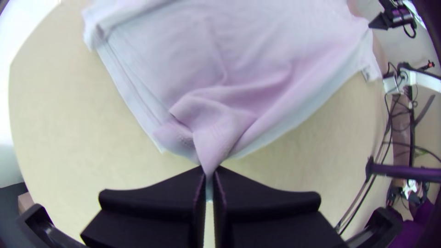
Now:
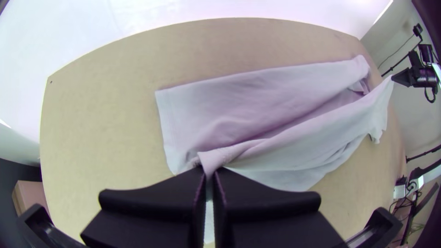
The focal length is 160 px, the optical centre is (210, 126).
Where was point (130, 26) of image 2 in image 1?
out of view
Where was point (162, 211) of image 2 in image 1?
on the gripper
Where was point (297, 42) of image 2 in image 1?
out of view
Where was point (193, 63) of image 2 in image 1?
out of view
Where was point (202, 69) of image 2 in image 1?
out of view
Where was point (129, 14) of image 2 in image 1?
out of view
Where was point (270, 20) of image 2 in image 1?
out of view
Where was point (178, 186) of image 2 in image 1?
on the gripper
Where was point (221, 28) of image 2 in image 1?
out of view
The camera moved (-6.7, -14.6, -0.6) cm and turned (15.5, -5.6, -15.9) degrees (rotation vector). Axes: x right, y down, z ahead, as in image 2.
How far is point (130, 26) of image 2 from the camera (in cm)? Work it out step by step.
In image 1: out of view, so can't triangulate
Estimated depth ~ 24.9 cm
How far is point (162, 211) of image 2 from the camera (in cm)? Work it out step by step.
In image 1: it moves with the camera, so can't triangulate
Estimated depth ~ 3.8 cm
